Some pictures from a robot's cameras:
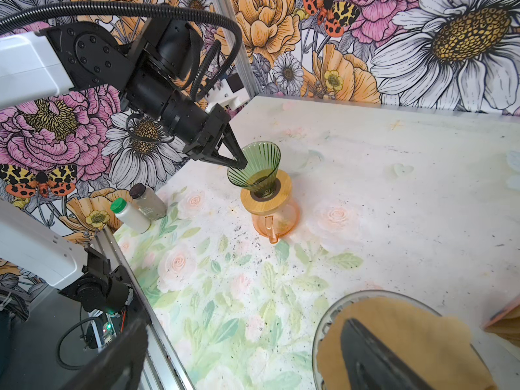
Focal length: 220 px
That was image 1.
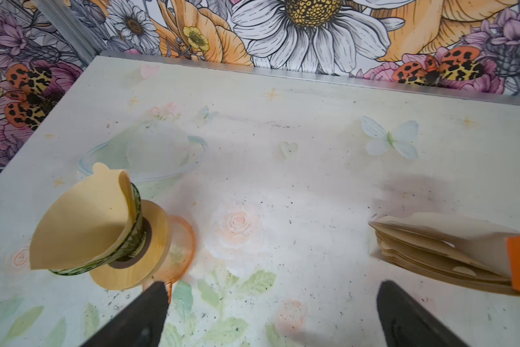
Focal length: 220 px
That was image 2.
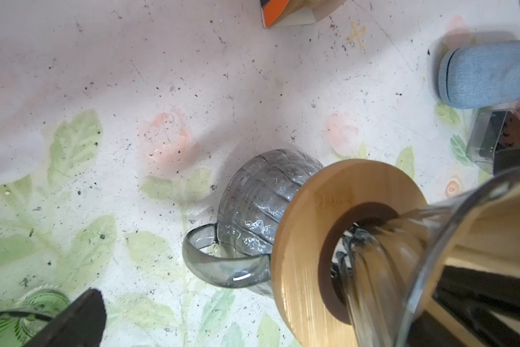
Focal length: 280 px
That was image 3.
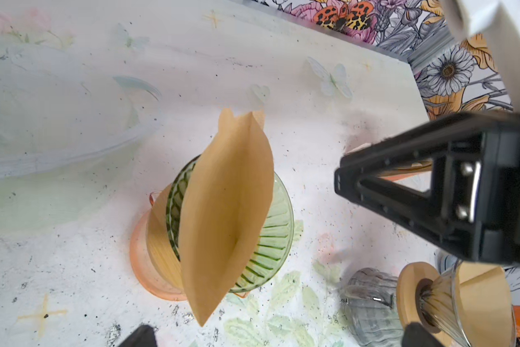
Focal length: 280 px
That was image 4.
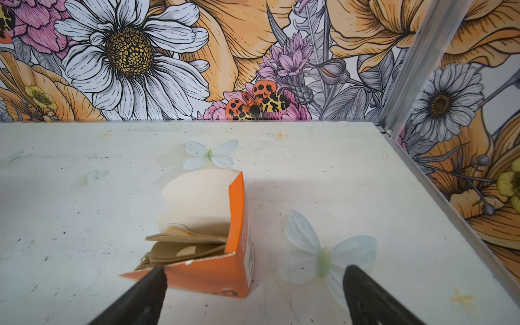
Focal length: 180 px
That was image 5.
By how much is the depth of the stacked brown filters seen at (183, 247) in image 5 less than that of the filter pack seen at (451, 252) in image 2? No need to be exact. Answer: 121 millimetres
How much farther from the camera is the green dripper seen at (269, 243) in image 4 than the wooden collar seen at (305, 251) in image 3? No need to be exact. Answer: 76 millimetres
